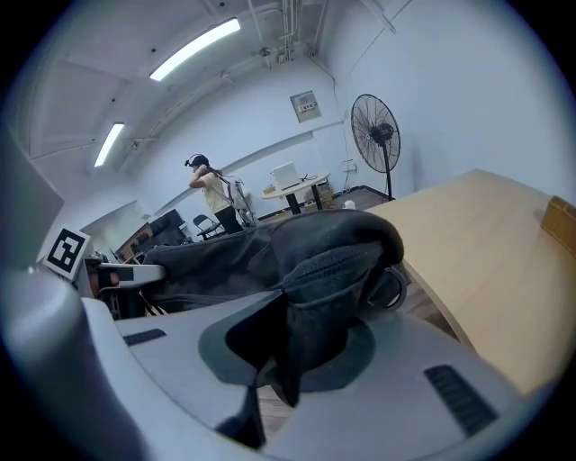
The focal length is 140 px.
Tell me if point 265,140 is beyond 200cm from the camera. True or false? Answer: True
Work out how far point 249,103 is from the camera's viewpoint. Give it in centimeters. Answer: 206.6cm
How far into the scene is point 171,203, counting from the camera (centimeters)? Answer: 313.4cm
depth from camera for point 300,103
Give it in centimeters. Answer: 205.6cm
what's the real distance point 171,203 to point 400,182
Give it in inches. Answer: 202.4in
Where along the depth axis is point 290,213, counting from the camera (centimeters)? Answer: 300.1cm
